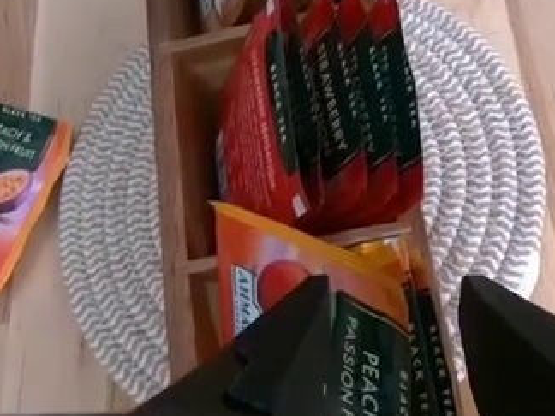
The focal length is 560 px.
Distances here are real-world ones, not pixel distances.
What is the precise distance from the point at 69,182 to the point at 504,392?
0.212m

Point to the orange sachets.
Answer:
(358, 344)

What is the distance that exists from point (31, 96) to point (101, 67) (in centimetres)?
3.6

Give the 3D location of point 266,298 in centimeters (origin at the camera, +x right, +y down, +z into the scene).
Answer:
(-0.2, 2.3, 14.4)

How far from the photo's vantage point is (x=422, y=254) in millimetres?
147

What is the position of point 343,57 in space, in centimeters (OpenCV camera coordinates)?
(1.9, -4.3, 15.5)

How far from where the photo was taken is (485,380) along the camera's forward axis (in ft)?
0.284

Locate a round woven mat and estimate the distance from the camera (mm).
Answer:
[478,149], 207 mm

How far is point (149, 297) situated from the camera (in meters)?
0.224

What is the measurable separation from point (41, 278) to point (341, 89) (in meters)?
0.160

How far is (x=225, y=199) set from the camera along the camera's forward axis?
0.191 metres

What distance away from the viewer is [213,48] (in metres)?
0.191

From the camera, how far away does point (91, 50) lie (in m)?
0.275

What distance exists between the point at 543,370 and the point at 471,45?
0.603 feet

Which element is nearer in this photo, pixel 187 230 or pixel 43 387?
pixel 187 230

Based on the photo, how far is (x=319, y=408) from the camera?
91 millimetres

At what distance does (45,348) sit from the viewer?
0.236 m

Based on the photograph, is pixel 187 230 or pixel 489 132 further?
pixel 489 132

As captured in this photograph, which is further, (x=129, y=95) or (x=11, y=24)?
(x=11, y=24)
